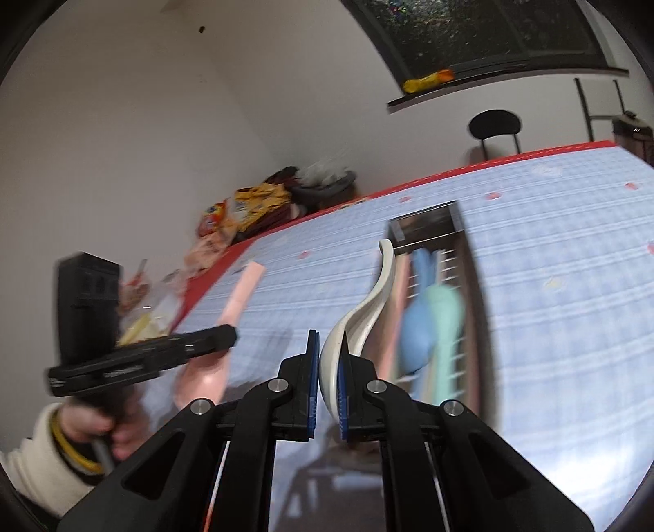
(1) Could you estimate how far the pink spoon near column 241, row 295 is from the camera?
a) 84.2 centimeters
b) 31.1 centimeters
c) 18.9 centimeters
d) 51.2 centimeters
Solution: c
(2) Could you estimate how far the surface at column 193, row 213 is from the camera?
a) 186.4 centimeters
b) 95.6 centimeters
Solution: b
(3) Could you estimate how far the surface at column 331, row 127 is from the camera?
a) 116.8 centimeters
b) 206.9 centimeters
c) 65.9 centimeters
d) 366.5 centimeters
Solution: a
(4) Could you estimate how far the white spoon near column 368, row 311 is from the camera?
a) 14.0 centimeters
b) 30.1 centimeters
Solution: a
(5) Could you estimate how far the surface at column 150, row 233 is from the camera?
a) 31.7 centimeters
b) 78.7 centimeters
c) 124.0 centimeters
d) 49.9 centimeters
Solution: b
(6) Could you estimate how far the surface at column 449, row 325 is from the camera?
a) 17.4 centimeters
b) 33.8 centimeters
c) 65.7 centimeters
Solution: a
